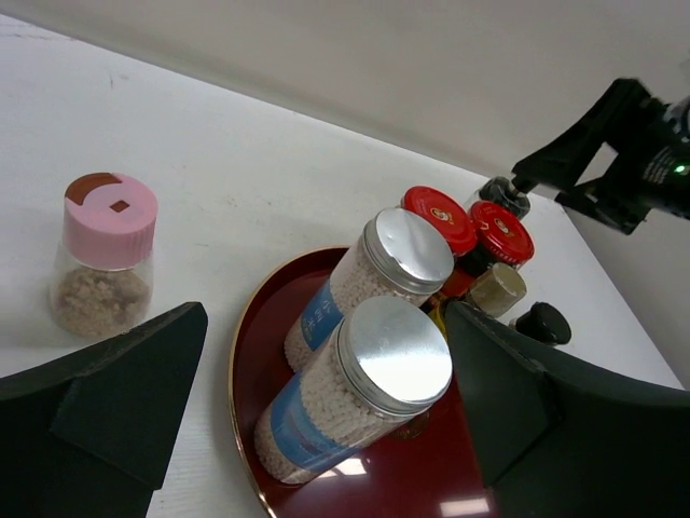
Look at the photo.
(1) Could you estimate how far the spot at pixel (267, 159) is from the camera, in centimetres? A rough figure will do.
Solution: Around 50 cm.
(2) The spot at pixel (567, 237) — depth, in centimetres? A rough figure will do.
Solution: 76 cm from the camera.
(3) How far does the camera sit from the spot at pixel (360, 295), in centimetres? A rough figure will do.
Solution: Somewhere near 26 cm.
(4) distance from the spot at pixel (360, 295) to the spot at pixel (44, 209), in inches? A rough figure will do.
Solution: Approximately 10 in.
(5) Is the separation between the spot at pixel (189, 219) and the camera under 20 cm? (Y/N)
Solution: N
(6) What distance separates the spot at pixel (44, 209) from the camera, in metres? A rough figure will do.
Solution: That's 0.33 m.
